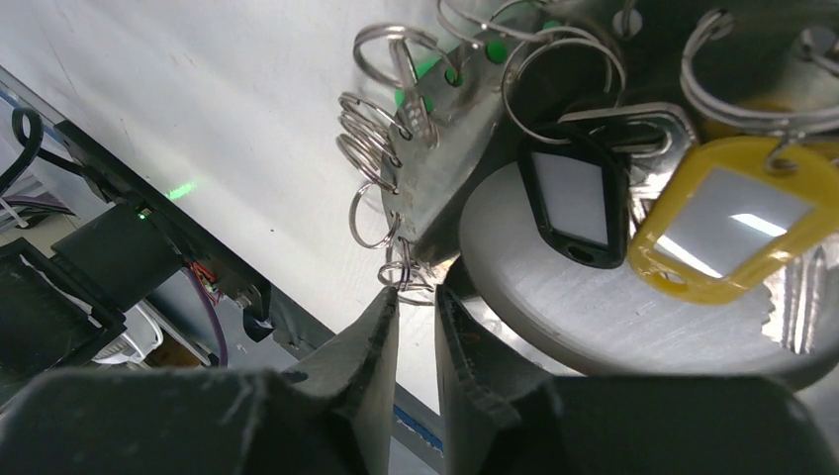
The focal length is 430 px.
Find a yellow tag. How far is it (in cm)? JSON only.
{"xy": [738, 217], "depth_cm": 7.2}
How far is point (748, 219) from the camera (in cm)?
7.1
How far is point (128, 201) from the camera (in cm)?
29.2
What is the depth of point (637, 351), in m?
0.121
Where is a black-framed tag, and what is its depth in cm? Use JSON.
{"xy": [575, 175], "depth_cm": 9.1}
